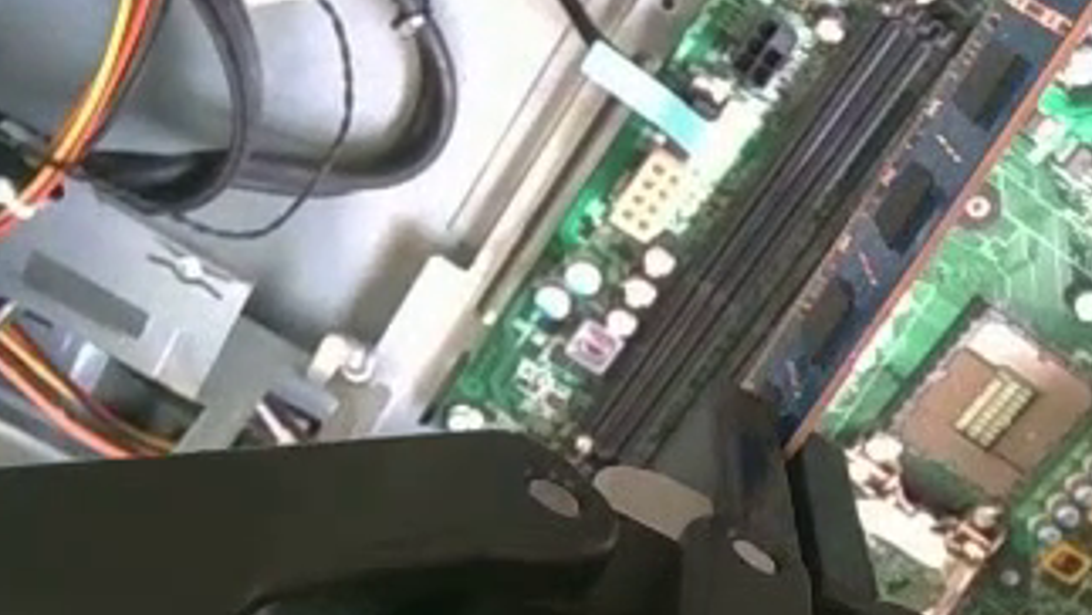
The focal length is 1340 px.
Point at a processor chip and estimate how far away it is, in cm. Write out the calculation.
Pixel: (995, 410)
Edges: (944, 472), (1042, 352)
Apparent span = √((1042 - 944)² + (472 - 352)²) = 155 px
Actual span ≈ 4.0 cm
Depth = focal length × actual span / apparent span = 1340 × 4.0 / 155 = 34.6 cm
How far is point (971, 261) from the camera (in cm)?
32.9
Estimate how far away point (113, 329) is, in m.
0.291
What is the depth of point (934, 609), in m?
0.364
